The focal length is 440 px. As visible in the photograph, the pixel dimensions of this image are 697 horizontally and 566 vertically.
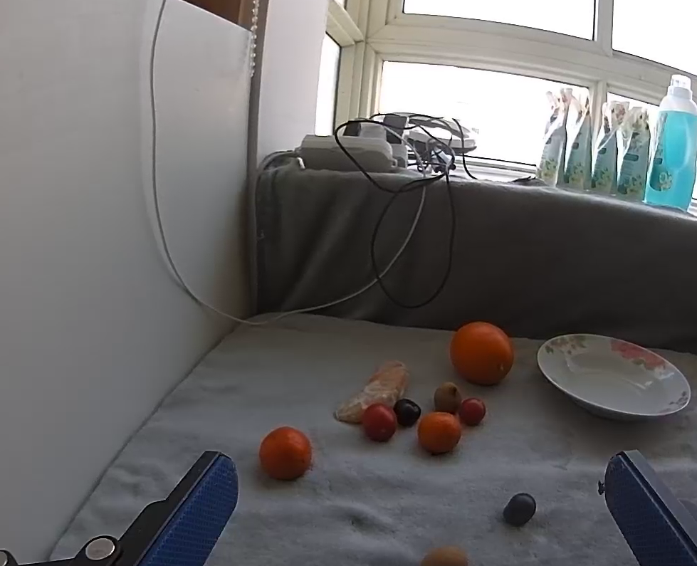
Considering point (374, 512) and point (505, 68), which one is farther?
point (505, 68)

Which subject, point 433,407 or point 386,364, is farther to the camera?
point 386,364

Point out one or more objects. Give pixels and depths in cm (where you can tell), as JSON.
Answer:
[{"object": "white panel", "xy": [24, 252]}, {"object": "dark blue plum", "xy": [518, 508], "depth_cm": 24.5}, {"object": "white floral plate", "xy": [612, 376], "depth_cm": 42.7}, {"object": "large orange", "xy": [482, 352], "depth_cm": 41.2}, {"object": "small kiwi", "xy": [446, 397], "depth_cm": 38.5}, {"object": "power strip", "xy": [353, 145], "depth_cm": 56.4}]

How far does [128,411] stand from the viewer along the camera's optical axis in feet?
1.130

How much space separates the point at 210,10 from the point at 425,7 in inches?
34.30

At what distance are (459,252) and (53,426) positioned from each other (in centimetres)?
48.2

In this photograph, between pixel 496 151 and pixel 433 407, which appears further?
pixel 496 151

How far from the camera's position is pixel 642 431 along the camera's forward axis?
0.333 m

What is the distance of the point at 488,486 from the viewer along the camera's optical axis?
0.286m

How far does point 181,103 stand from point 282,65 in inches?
10.34

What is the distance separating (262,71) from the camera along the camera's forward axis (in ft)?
1.754

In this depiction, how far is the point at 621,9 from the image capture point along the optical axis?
982mm

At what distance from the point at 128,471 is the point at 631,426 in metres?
0.457

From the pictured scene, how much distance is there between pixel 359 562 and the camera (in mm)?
225

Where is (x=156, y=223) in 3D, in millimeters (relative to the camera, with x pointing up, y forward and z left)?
(59, 384, 182)

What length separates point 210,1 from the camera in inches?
19.49

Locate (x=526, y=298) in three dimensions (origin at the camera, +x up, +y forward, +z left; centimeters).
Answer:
(-1.8, 54.4, -23.4)

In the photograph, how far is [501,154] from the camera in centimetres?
121.6
